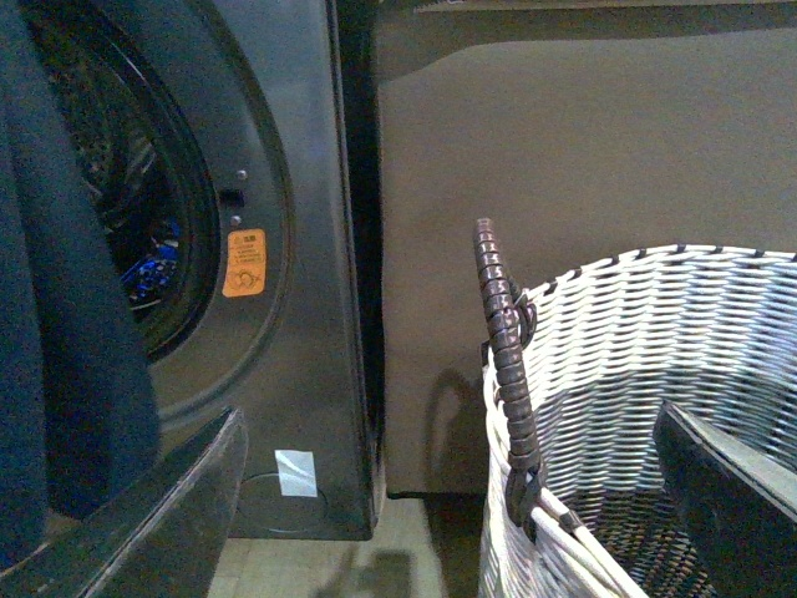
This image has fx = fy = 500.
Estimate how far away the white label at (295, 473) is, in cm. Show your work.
Real size ~ 3.9 cm
Edges: (280, 475), (314, 471)
Size in pixels = sqrt((314 - 280)**2 + (475 - 471)**2) = 34 px
Distance = focal length * real size / size in pixels = 500 * 3.9 / 34 = 57.4 cm
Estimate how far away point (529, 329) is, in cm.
31.2
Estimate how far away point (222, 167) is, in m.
0.372
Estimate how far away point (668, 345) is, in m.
0.441
